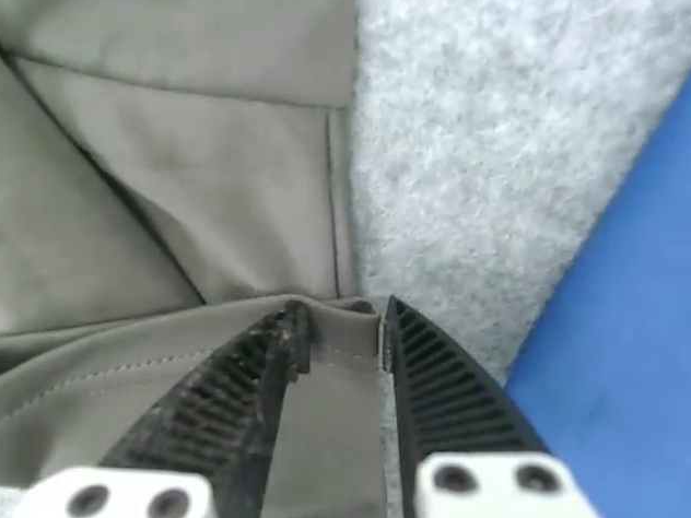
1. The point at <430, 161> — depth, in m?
0.116 metres
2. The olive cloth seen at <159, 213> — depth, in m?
0.121 metres
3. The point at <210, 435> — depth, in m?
0.088 metres
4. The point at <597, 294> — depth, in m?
0.117 metres
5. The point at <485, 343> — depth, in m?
0.138 metres
